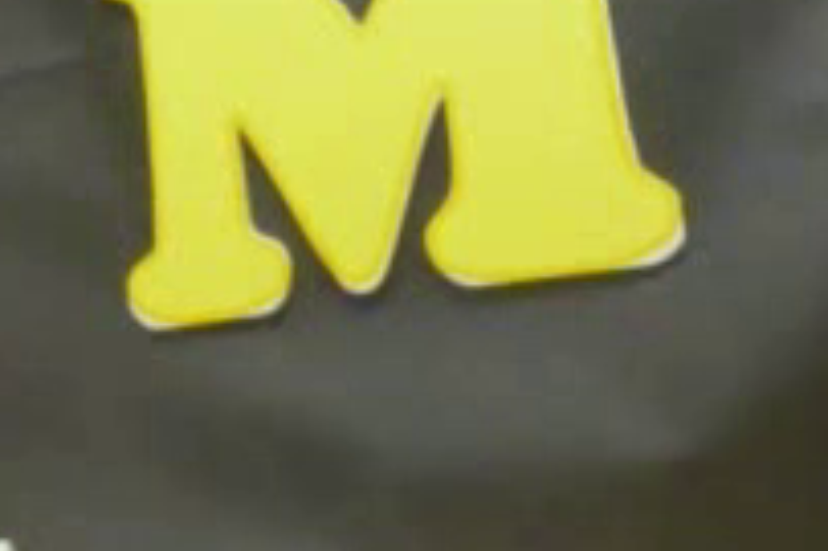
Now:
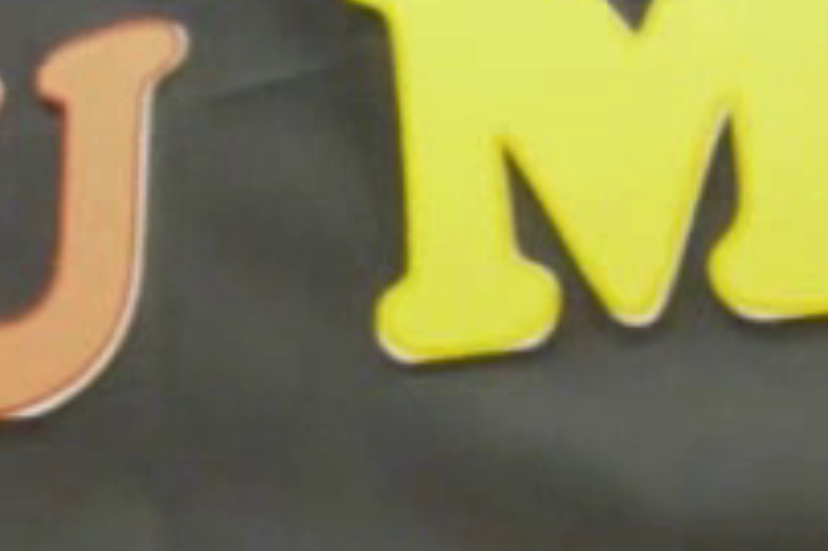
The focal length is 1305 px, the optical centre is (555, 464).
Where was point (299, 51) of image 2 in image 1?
[55, 39]
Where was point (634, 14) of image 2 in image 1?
[358, 6]
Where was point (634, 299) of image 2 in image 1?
[358, 270]
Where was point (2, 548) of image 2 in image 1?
out of view
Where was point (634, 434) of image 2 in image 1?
[360, 392]
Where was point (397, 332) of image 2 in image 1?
[146, 302]
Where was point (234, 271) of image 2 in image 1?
out of view
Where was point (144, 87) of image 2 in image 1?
out of view
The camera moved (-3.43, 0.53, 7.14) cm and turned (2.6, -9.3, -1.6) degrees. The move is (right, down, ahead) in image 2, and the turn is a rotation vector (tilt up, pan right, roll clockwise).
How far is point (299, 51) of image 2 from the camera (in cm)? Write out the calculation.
In image 1: (55, 39)
Lens distortion: too large to triangulate
Depth ≈ 82.1 cm
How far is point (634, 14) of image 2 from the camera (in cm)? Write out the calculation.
In image 1: (358, 6)
Lens distortion: too large to triangulate
Depth ≈ 72.3 cm
